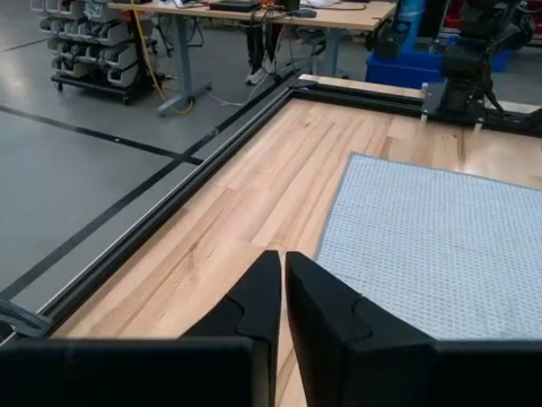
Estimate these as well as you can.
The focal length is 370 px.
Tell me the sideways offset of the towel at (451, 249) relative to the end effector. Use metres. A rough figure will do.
right: 0.25 m

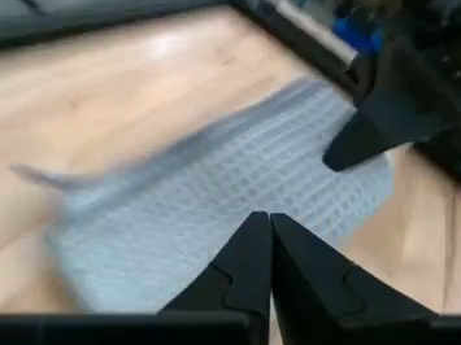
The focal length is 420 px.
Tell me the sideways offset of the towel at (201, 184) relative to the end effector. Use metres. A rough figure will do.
left: 0.03 m

